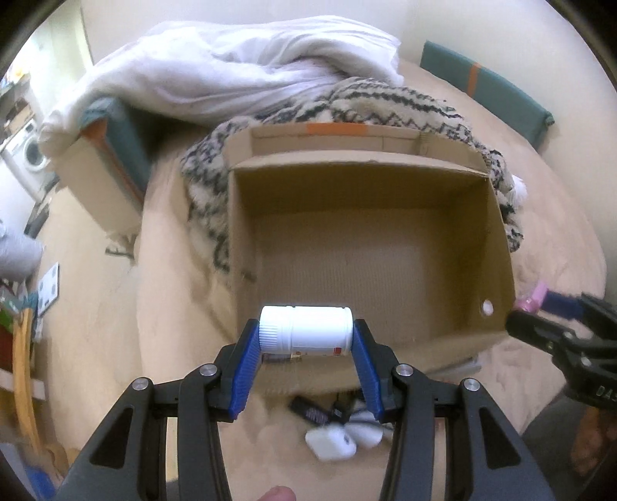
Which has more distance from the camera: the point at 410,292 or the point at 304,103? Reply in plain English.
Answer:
The point at 304,103 sits farther back.
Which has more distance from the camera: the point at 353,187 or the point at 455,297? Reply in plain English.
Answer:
The point at 455,297 sits farther back.
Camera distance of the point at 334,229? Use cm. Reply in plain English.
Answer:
The depth is 29.3 cm.
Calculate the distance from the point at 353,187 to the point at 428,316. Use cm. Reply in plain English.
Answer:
Close to 18.7 cm.
